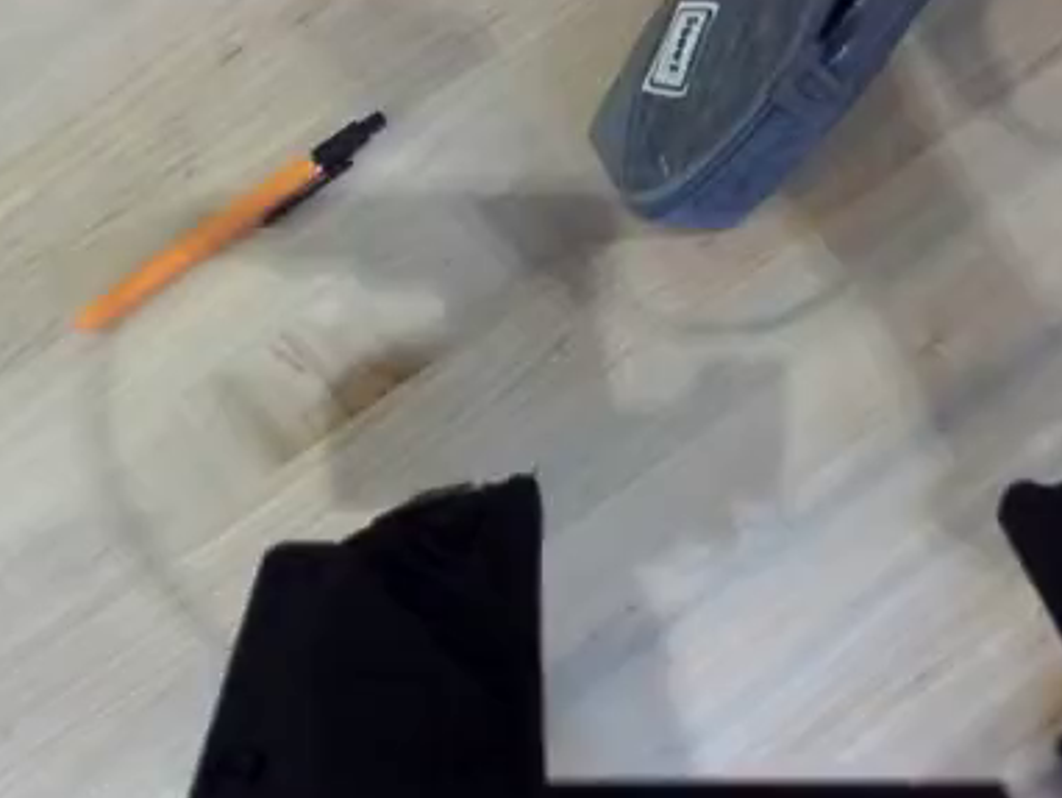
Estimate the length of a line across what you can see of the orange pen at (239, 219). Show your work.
Real size: about 14.7 cm
Edges: (78, 327), (384, 123)
Apparent size = sqrt((384 - 78)^2 + (327 - 123)^2) = 368 px
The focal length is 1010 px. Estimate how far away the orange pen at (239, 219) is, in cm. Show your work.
Distance = focal length * real size / apparent size = 1010 * 14.7 / 368 = 40.3 cm
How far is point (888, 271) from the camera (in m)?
0.45
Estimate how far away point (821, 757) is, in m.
0.47
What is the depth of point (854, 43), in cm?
34.6
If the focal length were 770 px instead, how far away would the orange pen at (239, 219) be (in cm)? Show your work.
Distance = focal length * real size / apparent size = 770 * 14.7 / 368 = 30.8 cm
